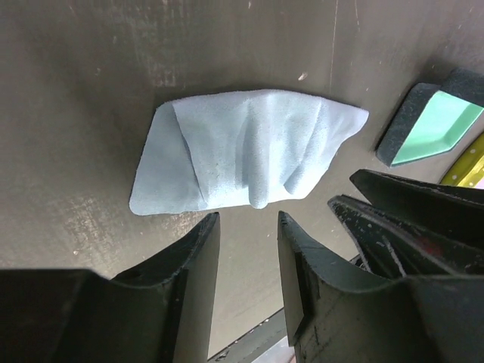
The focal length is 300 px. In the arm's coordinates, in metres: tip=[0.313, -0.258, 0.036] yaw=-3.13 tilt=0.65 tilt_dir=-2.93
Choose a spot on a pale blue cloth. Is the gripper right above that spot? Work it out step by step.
Pale blue cloth: at (242, 151)
Spot straight below the gripper: (224, 196)
Offset right in the image ≈ 0.012 m
Offset up in the image ≈ 0.026 m
Image right, in the arm's axes = (cos(yaw), sin(yaw)) = (cos(-3.13), sin(-3.13)) = (-1.000, -0.012)
Image up, in the arm's axes = (-sin(yaw), cos(yaw)) = (0.012, -1.000)
Move = offset right × image right + offset up × image up = 0.012 × (-1.000, -0.012) + 0.026 × (0.012, -1.000) = (-0.012, -0.026) m
New position = tip + move = (0.313, -0.258) + (-0.012, -0.026) = (0.301, -0.284) m
Distance to move = √((-0.012)² + (-0.026)²) = 0.029 m
Lined up (within 0.02 m)? 0.029 ≥ 0.02, so no
